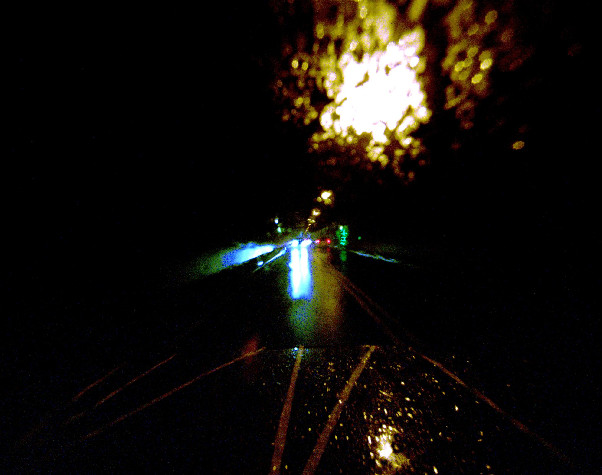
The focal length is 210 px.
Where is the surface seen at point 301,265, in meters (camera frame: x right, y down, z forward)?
(-0.05, 1.57, 13.16)

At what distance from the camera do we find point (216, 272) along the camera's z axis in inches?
342

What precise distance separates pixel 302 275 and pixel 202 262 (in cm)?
419

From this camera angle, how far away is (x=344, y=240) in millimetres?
34347

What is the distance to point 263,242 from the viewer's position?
20.6 meters

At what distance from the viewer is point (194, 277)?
6.99 meters

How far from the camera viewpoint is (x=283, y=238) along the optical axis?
42.6 metres

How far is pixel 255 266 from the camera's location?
38.6 ft

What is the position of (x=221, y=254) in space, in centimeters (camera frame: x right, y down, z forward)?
(-369, 65, 970)

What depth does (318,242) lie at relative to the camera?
32.5m

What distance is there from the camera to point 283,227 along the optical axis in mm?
39673

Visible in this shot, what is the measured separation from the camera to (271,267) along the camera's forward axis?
41.2 feet

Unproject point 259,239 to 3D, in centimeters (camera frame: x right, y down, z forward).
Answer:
(-367, 1, 1819)

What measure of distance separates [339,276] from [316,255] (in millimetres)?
11620
